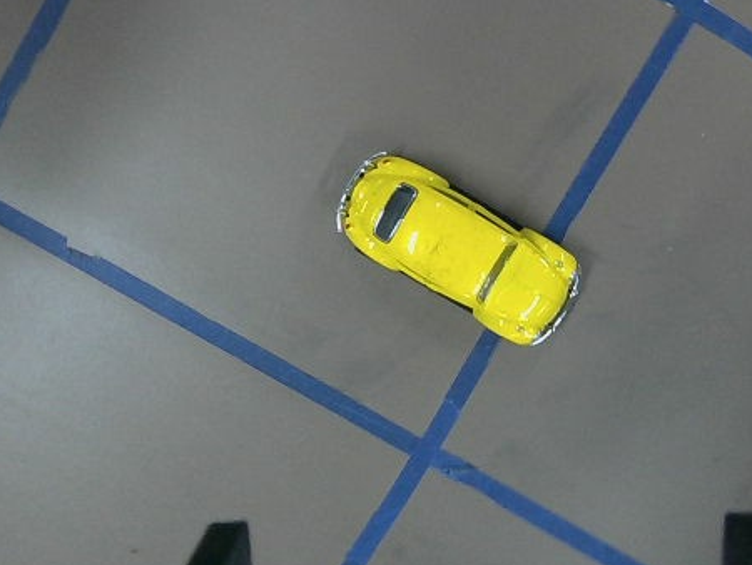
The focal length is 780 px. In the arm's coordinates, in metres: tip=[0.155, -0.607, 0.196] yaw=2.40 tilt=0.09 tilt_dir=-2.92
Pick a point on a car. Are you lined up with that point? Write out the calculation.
Car: at (415, 224)
Going straight down, the gripper lands at: (429, 361)
Error right in the picture: about -0.007 m
Error up in the picture: about 0.064 m
Picture right, in the arm's axes = (cos(yaw), sin(yaw)) = (cos(2.40), sin(2.40)) = (-0.737, 0.675)
Picture up, in the arm's axes = (-sin(yaw), cos(yaw)) = (-0.675, -0.737)
Move = error right * picture right + error up * picture up = -0.007 * (-0.737, 0.675) + 0.064 * (-0.675, -0.737) = (-0.038, -0.052) m
Target = tip + move = (0.155, -0.607) + (-0.038, -0.052) = (0.117, -0.659) m
Distance to move = sqrt((-0.038)^2 + (-0.052)^2) = 0.064 m
Lined up (within 0.02 m)? 0.064 >= 0.02, so no
